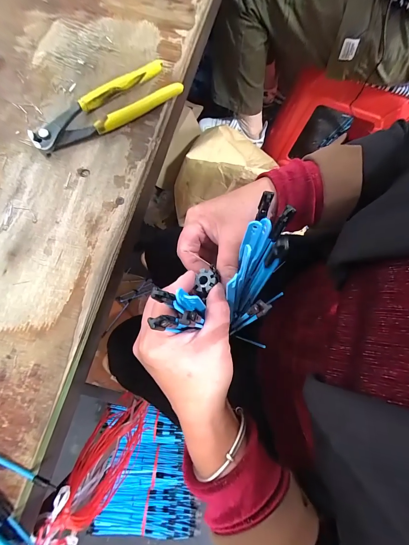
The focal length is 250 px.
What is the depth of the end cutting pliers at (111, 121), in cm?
27.4
